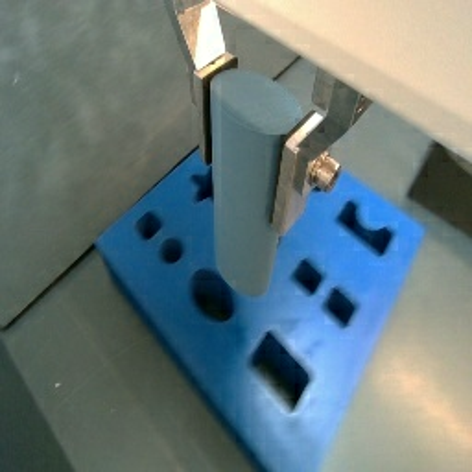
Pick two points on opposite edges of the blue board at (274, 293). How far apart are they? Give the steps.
Real size ~ 23.8 cm
Opposite edges: (186, 371), (381, 200)
Size in the image = sqrt((381 - 186)**2 + (371 - 200)**2) = 259 px
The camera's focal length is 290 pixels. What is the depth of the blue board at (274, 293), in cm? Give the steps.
Distance from the camera = focal length * real size / size in the image = 290 * 23.8 / 259 = 26.6 cm
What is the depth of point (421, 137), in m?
0.437
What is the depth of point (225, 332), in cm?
23.5
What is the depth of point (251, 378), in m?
0.219
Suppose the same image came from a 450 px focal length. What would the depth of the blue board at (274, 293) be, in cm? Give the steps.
Distance from the camera = focal length * real size / size in the image = 450 * 23.8 / 259 = 41.4 cm
